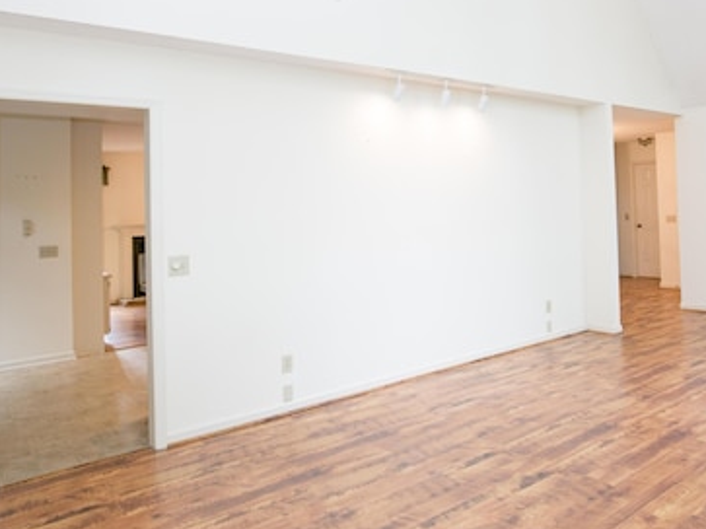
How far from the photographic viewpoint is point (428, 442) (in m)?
3.42

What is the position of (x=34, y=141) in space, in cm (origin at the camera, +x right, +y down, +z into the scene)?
(-295, -117, 585)

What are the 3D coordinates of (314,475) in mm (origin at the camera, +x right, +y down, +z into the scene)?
(-184, 1104, 3116)

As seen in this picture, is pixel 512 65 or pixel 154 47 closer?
pixel 154 47

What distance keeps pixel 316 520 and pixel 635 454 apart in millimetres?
1729

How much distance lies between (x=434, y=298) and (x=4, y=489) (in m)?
3.02

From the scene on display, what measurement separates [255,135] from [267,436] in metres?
1.92

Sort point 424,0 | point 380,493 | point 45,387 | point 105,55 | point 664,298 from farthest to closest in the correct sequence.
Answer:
point 664,298 → point 45,387 → point 424,0 → point 105,55 → point 380,493

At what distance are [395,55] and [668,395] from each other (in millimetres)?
3112

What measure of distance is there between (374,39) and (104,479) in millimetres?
3139

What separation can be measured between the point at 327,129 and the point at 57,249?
3303mm

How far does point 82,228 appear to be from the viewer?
622 cm

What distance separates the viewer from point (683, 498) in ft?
8.20

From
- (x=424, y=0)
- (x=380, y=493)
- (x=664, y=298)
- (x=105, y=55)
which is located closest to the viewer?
(x=380, y=493)

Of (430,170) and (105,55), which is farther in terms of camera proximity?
(430,170)

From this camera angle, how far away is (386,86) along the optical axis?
14.5 feet

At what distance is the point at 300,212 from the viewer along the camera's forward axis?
4.06 meters

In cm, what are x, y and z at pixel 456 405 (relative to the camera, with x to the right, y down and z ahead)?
(74, 98, 400)

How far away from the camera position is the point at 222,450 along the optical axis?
355 centimetres

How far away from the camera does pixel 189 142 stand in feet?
12.0

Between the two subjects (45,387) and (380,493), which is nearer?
(380,493)

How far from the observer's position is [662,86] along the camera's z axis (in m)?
6.35

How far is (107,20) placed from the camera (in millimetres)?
3155
